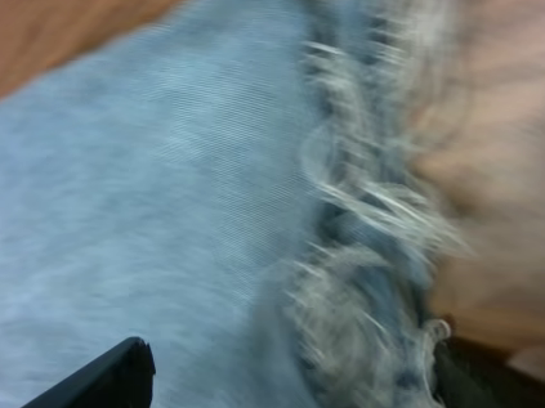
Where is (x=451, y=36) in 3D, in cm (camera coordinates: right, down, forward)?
(3.8, -3.5, 8.6)

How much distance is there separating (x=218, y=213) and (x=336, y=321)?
0.053m

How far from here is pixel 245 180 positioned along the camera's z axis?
0.427 feet

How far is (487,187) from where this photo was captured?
8.5 cm

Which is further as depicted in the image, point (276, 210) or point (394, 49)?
point (276, 210)

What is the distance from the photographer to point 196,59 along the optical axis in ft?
0.451

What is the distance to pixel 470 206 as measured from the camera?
0.287ft

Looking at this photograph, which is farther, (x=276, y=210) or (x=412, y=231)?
(x=276, y=210)

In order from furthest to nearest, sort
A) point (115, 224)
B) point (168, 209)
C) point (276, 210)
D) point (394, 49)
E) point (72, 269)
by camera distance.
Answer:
point (72, 269) → point (115, 224) → point (168, 209) → point (276, 210) → point (394, 49)

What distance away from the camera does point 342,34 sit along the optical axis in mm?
102

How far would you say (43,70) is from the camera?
20.9 centimetres

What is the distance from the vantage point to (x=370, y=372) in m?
0.108

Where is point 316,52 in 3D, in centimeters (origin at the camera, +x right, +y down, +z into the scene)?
(1.1, -3.9, 10.8)

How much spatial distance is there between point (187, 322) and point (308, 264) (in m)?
0.061

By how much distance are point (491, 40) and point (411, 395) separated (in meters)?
0.083

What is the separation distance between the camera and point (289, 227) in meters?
0.121

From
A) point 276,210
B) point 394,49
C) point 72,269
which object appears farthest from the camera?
point 72,269

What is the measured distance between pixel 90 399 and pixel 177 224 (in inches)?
3.52

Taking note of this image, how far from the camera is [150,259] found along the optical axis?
0.548 ft

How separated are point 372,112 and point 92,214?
0.143 m

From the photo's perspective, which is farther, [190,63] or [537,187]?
[190,63]

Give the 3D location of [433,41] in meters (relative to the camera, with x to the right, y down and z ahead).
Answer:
(0.035, -0.035, 0.088)

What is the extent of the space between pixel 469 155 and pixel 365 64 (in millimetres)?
33
